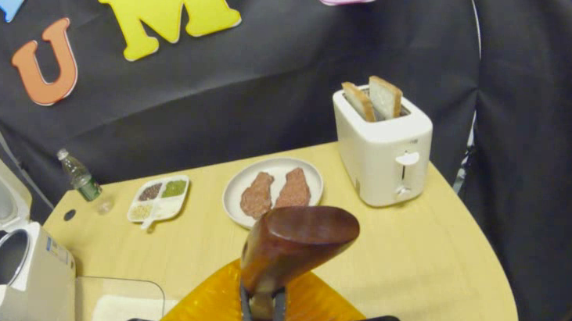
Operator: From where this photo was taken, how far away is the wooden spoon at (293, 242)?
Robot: Roughly 6.5 cm.
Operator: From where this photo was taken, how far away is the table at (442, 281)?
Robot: Roughly 26.8 cm.
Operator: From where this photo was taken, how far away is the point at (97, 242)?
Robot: Roughly 45.5 cm.
